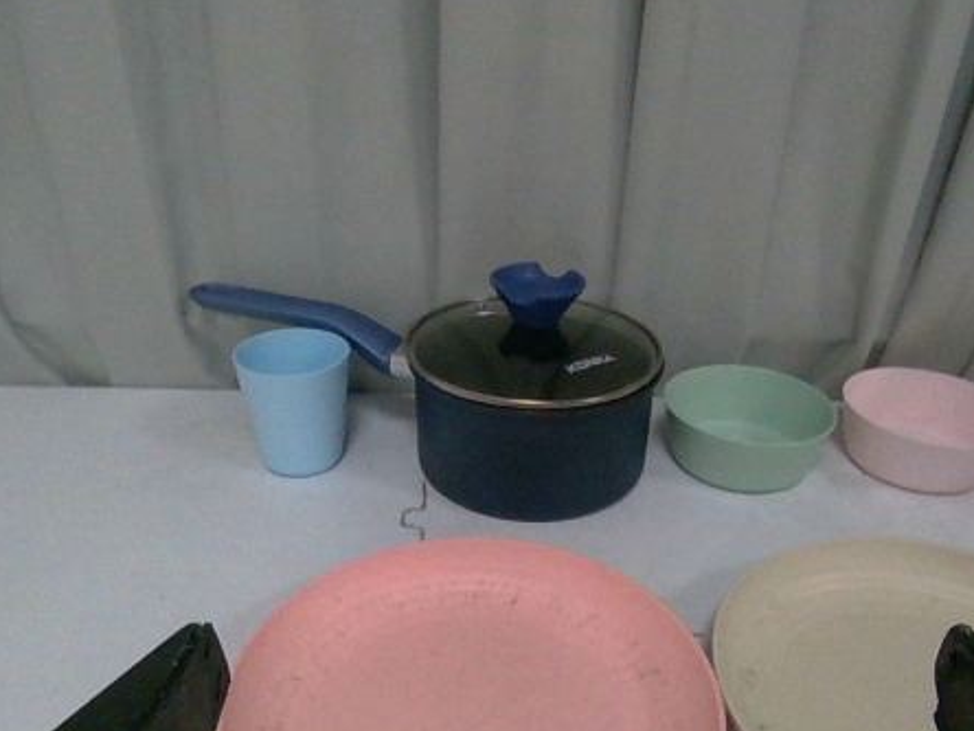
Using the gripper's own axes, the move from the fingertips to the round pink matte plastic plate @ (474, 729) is one centimetre left, twenty-six centimetres down and twenty-two centimetres forward.
